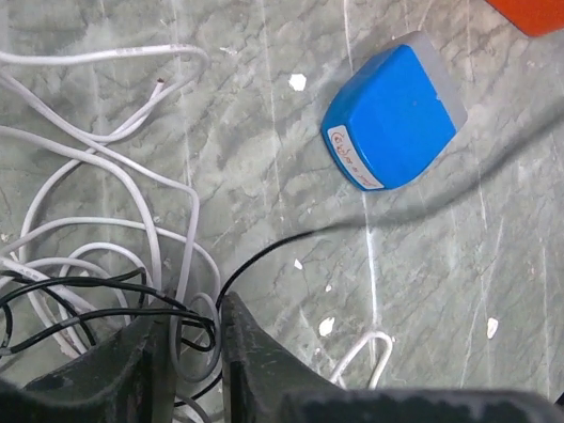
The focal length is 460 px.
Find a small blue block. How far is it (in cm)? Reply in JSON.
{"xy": [394, 118], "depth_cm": 16.7}
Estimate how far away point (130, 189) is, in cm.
14.6
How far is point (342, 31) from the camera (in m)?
0.181
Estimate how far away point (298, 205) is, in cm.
17.5
